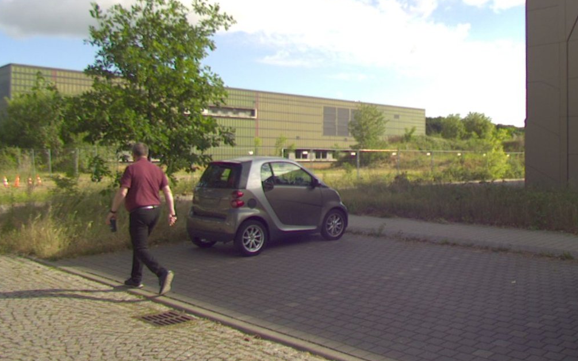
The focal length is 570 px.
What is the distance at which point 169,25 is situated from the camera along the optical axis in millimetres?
13076

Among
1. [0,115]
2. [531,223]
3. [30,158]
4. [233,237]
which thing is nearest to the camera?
[233,237]

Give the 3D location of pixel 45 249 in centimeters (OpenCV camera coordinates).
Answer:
(-387, 107, 1002)

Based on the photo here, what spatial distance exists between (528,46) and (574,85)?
2.12m

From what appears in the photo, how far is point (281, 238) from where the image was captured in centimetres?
975

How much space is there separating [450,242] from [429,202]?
3.75m

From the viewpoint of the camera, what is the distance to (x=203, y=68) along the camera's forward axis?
12207 millimetres

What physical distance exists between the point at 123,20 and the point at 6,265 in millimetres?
5704

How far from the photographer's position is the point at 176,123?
13104mm

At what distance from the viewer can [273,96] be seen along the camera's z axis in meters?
79.7

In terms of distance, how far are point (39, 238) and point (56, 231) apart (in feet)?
0.87

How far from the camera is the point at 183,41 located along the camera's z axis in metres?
12.8

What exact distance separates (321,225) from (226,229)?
6.18 feet

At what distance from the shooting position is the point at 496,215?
11688 mm

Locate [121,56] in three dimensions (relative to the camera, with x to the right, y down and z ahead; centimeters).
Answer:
(-335, -247, 1216)

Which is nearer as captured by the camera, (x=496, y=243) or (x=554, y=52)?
(x=496, y=243)

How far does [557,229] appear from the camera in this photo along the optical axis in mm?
10484

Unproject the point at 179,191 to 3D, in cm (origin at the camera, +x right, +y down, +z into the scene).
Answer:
(-132, 12, 735)

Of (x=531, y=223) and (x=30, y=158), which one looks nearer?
(x=531, y=223)

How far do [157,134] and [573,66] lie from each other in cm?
1308

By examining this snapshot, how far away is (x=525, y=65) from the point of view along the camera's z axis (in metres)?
18.3

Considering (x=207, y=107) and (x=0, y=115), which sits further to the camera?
(x=0, y=115)

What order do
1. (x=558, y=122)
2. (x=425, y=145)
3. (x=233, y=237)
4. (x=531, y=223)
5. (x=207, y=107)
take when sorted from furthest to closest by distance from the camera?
(x=425, y=145) > (x=558, y=122) > (x=207, y=107) > (x=531, y=223) > (x=233, y=237)
